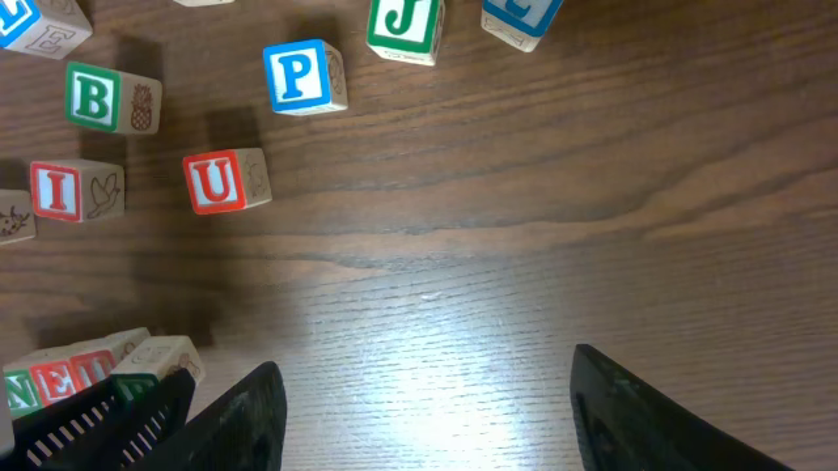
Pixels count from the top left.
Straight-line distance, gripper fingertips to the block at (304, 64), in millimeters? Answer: approximately 161 mm
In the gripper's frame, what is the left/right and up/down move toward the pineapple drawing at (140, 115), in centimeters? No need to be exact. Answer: left 15 cm, then up 3 cm
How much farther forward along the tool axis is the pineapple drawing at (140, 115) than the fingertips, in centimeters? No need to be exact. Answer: approximately 16 cm
